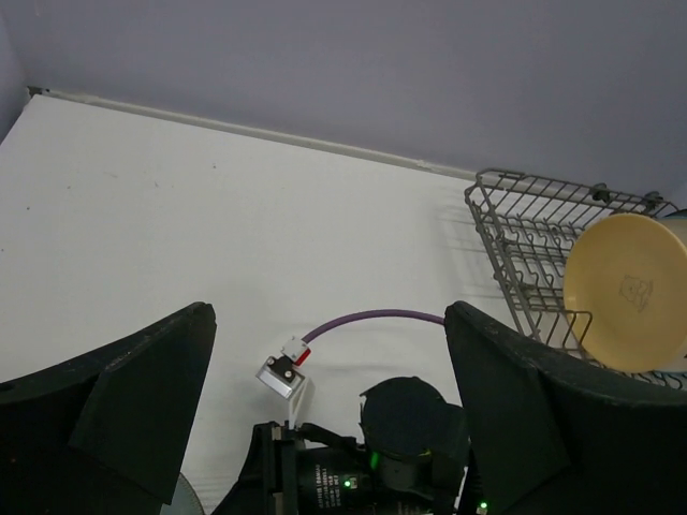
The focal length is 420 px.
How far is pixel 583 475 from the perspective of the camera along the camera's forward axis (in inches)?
2.60

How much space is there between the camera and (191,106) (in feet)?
2.126

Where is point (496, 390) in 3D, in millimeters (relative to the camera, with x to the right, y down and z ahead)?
(37, 31, 103)

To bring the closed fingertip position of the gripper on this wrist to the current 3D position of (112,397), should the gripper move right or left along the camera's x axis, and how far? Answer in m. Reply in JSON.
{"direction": "left", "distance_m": 0.042}

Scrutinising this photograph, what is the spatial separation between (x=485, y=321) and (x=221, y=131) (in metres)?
0.624

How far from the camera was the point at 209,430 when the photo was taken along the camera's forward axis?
384mm

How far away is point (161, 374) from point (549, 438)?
91 millimetres

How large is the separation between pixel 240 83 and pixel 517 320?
1.736 feet

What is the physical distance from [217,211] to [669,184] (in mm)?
901

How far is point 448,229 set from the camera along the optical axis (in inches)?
25.89

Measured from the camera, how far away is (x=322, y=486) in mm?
309

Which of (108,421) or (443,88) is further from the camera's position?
(443,88)

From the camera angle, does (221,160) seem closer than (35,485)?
No

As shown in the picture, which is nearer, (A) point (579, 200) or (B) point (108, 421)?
(B) point (108, 421)

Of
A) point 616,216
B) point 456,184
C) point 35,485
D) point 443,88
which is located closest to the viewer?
point 35,485

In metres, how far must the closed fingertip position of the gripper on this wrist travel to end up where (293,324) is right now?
0.335

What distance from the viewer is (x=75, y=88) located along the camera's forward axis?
60.9 cm

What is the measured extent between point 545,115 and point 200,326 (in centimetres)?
74.3

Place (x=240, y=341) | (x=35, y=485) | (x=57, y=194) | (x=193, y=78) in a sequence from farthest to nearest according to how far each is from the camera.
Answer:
(x=193, y=78), (x=57, y=194), (x=240, y=341), (x=35, y=485)

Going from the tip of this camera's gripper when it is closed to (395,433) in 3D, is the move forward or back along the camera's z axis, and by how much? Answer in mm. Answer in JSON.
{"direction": "forward", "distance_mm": 119}

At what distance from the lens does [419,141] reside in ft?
2.403

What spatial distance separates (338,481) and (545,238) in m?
0.570

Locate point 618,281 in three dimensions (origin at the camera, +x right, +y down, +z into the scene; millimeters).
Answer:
(349, 23, 532)

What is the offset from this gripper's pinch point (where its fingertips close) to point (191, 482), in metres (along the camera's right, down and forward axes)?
(-0.126, 0.171, 0.206)

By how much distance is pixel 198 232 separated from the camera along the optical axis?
0.513 meters

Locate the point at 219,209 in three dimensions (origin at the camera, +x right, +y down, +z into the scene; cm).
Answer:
(-16.5, -7.0, 54.5)

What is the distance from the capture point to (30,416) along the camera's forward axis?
64 millimetres
